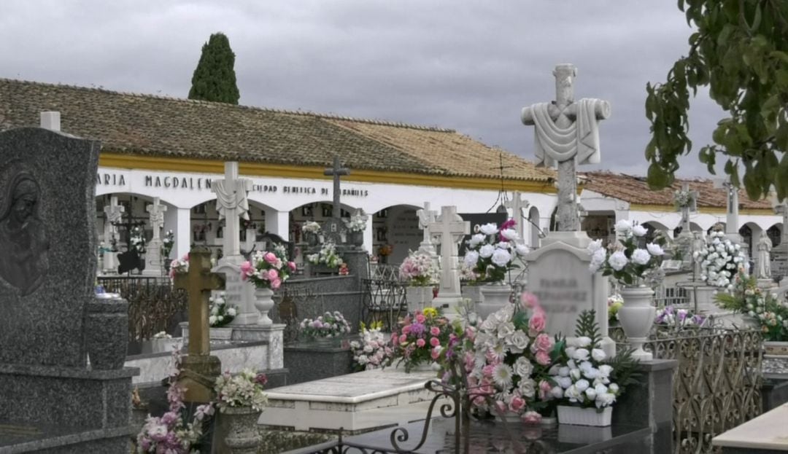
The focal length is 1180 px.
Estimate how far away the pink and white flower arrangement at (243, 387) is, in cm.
800.8
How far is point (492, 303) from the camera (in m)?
9.273
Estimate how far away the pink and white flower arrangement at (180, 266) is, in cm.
1445.3
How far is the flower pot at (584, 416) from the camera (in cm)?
794.5
